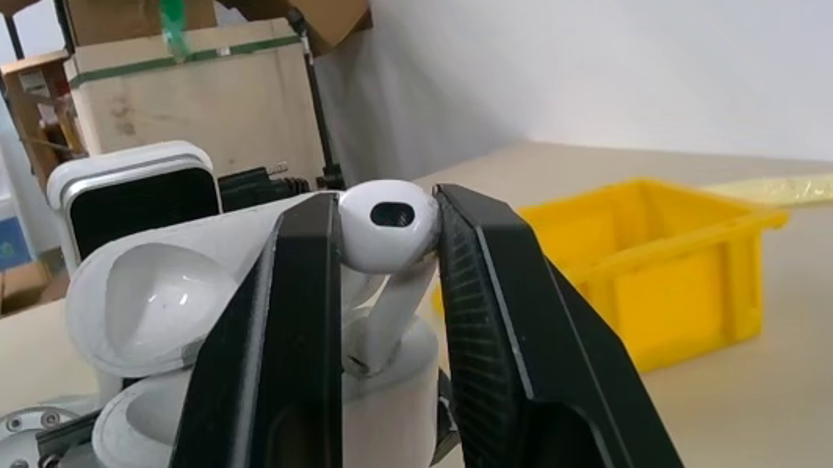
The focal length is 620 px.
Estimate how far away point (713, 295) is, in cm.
36.4
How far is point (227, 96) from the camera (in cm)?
105.4
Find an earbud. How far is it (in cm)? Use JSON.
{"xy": [385, 215], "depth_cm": 9.5}
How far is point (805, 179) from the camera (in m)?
0.578
